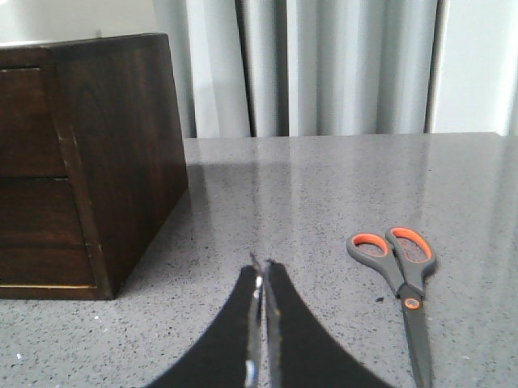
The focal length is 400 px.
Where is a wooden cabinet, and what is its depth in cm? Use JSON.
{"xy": [122, 153], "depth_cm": 35.3}
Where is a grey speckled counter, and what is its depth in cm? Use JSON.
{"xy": [324, 194], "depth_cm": 51.6}
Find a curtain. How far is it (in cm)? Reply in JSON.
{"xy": [324, 65], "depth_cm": 72.6}
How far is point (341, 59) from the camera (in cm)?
71.2
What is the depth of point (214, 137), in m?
0.780
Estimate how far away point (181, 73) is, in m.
0.755
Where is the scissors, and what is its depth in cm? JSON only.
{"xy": [403, 292], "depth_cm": 31.9}
